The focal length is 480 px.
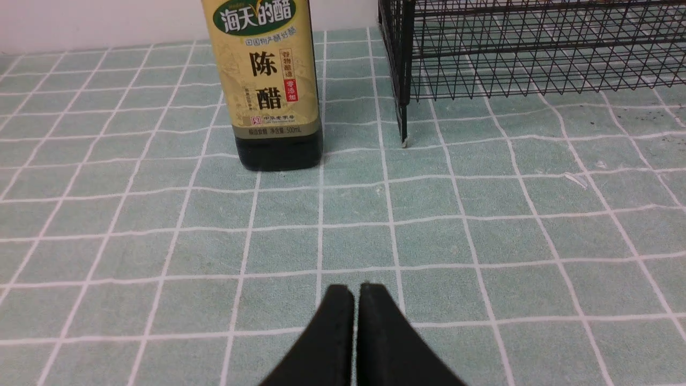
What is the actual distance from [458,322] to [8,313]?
0.838 feet

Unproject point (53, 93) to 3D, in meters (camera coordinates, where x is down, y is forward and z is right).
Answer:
(-0.102, 0.470, -0.282)

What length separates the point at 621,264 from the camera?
0.972 feet

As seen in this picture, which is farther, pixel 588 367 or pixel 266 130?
pixel 266 130

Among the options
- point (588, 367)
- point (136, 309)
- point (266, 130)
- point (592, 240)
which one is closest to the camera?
point (588, 367)

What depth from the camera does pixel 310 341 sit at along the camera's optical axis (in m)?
0.087

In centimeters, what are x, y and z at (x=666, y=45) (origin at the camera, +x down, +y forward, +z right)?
(-16.1, 51.0, 33.9)

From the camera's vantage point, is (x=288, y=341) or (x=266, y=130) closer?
(x=288, y=341)

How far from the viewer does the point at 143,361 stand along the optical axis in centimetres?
25.4

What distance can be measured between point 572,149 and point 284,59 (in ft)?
0.766

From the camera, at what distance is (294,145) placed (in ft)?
1.162

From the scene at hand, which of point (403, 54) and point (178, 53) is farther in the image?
point (178, 53)

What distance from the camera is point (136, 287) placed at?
29.1cm

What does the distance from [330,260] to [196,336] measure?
9.0cm

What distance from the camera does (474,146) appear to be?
0.388 metres

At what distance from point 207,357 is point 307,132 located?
168 mm

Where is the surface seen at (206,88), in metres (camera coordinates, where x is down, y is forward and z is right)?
(-0.107, 0.470, -0.135)

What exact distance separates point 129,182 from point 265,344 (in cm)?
18.3

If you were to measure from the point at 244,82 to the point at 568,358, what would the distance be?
250mm

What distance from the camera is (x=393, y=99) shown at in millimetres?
446

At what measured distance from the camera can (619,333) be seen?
0.856ft

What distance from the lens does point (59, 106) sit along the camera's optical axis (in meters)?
0.451

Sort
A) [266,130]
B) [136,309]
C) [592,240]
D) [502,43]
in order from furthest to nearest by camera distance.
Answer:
[502,43] > [266,130] > [592,240] > [136,309]
